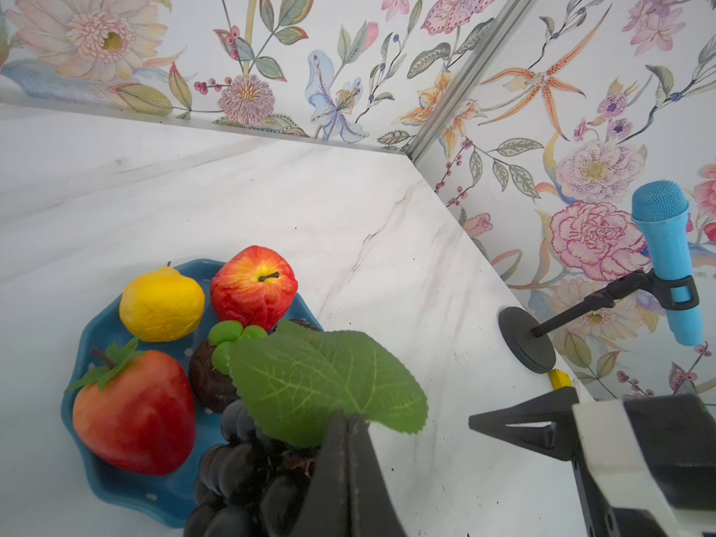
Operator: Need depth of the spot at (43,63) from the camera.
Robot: The spot at (43,63) sits about 0.319 meters away.
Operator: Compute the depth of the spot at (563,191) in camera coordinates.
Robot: Roughly 0.606 meters.
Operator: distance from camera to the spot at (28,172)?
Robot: It's roughly 0.271 meters from the lens.
